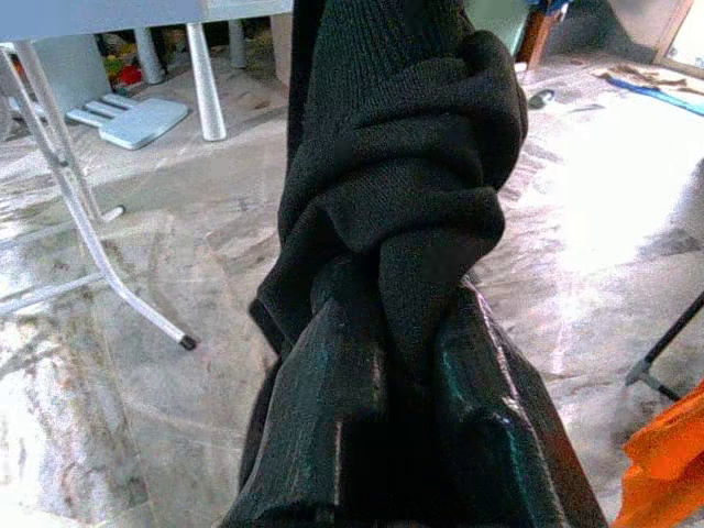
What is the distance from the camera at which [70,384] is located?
3.037ft

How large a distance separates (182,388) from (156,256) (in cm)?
42.2

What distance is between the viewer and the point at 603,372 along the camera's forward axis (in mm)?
1015

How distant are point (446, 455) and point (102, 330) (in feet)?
3.719

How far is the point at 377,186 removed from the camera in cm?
7.8

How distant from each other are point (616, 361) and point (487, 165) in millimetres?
1143

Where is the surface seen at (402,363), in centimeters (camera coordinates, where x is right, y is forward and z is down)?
(0.8, 6.8, 1.6)

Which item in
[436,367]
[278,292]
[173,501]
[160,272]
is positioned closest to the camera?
[436,367]

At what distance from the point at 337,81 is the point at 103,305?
1156mm

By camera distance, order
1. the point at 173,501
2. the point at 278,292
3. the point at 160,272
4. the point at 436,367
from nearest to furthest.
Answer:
the point at 436,367 < the point at 278,292 < the point at 173,501 < the point at 160,272

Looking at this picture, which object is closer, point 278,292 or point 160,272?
point 278,292

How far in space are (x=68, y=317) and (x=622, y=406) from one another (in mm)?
1254

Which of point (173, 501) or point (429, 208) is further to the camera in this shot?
point (173, 501)

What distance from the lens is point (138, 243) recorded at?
4.059ft

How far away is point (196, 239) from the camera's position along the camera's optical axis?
1.260 metres

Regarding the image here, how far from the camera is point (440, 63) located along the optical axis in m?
0.085

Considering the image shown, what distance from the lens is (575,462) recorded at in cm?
6.1

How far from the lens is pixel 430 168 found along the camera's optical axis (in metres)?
0.078

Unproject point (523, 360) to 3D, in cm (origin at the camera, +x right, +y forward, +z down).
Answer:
(2.5, 6.6, 1.5)

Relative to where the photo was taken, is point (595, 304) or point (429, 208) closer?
point (429, 208)

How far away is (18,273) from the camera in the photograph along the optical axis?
3.713ft

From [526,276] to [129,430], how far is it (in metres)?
1.027

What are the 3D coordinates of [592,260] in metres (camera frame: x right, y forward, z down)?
(0.700, 1.299, 0.003)
